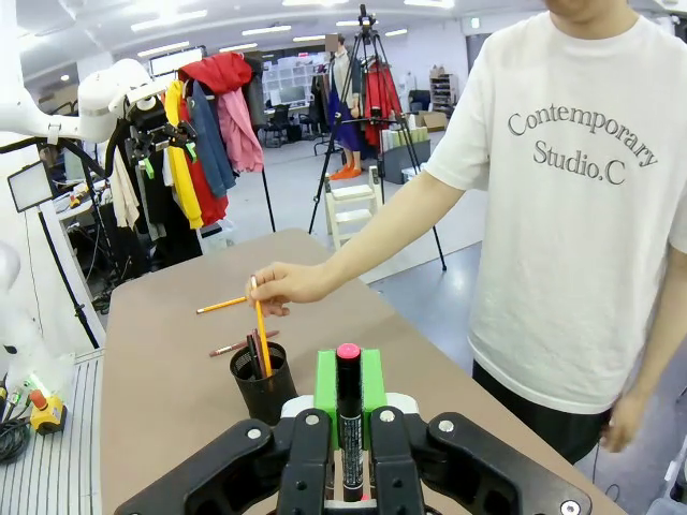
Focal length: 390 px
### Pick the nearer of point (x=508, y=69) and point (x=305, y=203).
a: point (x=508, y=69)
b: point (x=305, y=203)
a

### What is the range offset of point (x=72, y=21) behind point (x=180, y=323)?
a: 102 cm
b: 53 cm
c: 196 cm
c

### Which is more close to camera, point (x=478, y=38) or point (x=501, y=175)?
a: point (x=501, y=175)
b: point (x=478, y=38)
a

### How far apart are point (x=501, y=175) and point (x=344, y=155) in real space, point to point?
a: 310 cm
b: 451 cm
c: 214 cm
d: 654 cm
b

